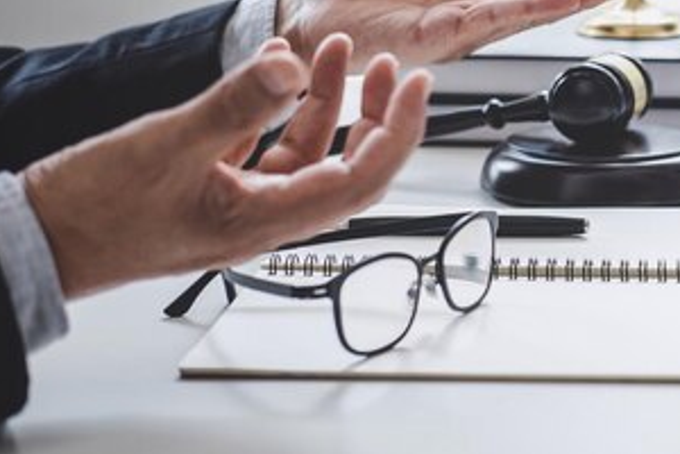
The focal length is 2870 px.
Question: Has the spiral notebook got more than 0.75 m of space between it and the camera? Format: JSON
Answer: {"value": true}

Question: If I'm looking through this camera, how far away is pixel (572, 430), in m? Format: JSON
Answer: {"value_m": 1.022}

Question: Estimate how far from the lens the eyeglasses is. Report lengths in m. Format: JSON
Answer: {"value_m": 1.143}

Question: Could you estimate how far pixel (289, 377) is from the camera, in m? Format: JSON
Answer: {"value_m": 1.066}

